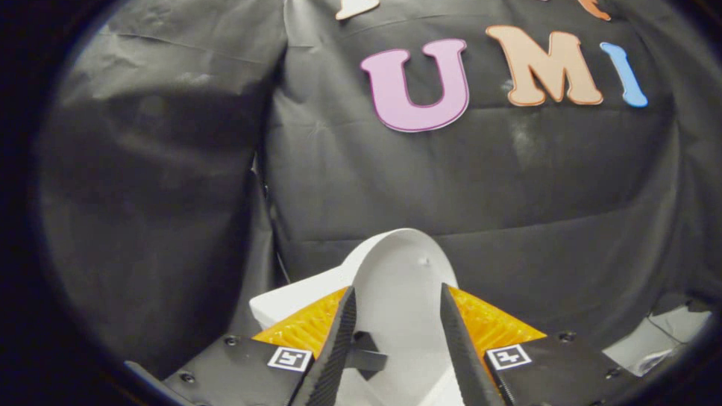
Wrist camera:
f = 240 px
**Question:** What distance is the point at (353, 246) from the camera at? [metres]
**Answer:** The range from the camera to the point at (353, 246) is 0.695 m.

**Question:** quick q: the point at (265, 241) farther from cam than the point at (549, 147)?
**Answer:** Yes

**Question:** Can you tell me whether the point at (324, 216) or the point at (424, 124) is closer to the camera?
**Answer:** Looking at the point at (324, 216) and the point at (424, 124), the camera sits closer to the point at (424, 124).

**Question:** Need depth of the point at (245, 239) from the camera. [metres]
**Answer:** The picture puts the point at (245, 239) at a depth of 0.599 m.

**Question:** Measure the straight-line distance from the point at (549, 147) to the point at (324, 216). [metres]
**Answer:** In the real scene, the point at (549, 147) and the point at (324, 216) are separated by 0.669 m, point to point.

**Question:** If I'm looking through this camera, how far away is the point at (553, 88)? [metres]
**Answer:** The point at (553, 88) is at a depth of 0.435 m.

